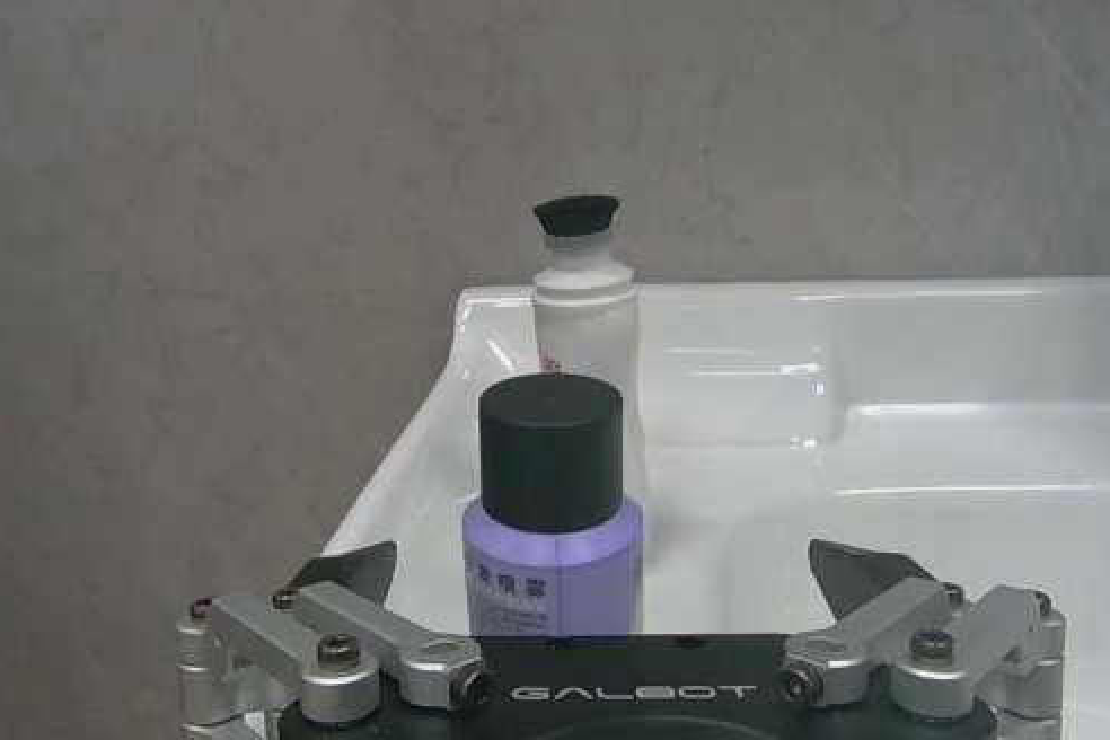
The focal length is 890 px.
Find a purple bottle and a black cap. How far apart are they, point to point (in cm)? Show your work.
Purple bottle: pixel (551, 524), depth: about 19.0 cm
Black cap: pixel (547, 423), depth: about 18.8 cm
Gap across the image: about 2.2 cm
Depth gap = 19.0 - 18.8 = 0.2 cm
Straight-line distance = sqrt(gap across the image^2 + depth gap^2) = sqrt(2.2^2 + 0.2^2) = 2.2 cm
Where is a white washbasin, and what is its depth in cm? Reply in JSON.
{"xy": [944, 423], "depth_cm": 47.3}
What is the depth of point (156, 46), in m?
0.480
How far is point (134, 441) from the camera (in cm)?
57.3
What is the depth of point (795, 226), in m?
0.493
